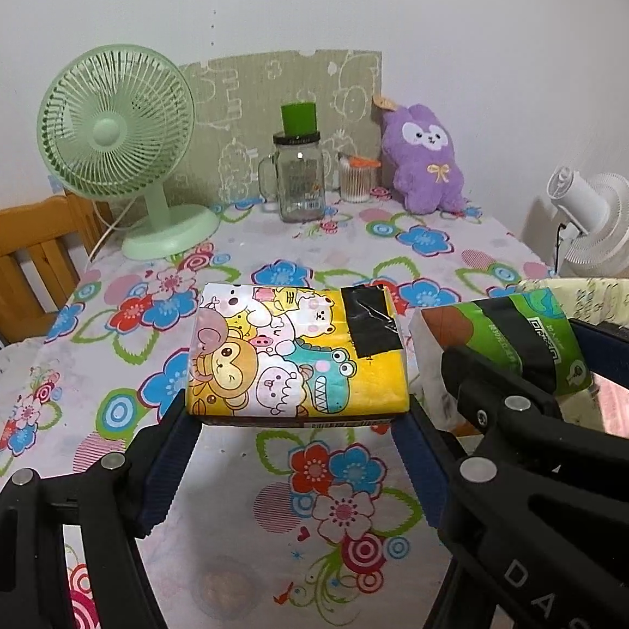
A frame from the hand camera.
Q1. If you guide a person sharing the camera's view toward the ribbed pale-green fan by clock directions, with 12 straight ahead, is it closer to 9 o'clock or 3 o'clock?
A: 9 o'clock
B: 3 o'clock
A1. A

Q2. When rendering a z-buffer whose values increase with distance from the camera, which has the smaller value, the glossy yellow cartoon tissue pack or the ribbed pale-green fan?
A: the ribbed pale-green fan
B: the glossy yellow cartoon tissue pack
A2. B

Q3. To push the ribbed pale-green fan toward the glossy yellow cartoon tissue pack, should I put my hand on the left or right side of the ribbed pale-green fan, as seen from the camera?
A: left
B: right
A3. A

Q4. Measuring in pixels up from the bottom edge of the photo, is the glossy yellow cartoon tissue pack at a lesser height than the ribbed pale-green fan?
A: yes
B: no
A4. A

Q5. Working up from the photo's lower edge, would the ribbed pale-green fan be met sooner than the glossy yellow cartoon tissue pack?
A: yes
B: no
A5. B

Q6. A shout from the camera bounces off each object. Which of the glossy yellow cartoon tissue pack or the ribbed pale-green fan sends its echo back slower?
A: the glossy yellow cartoon tissue pack
B: the ribbed pale-green fan
A6. B

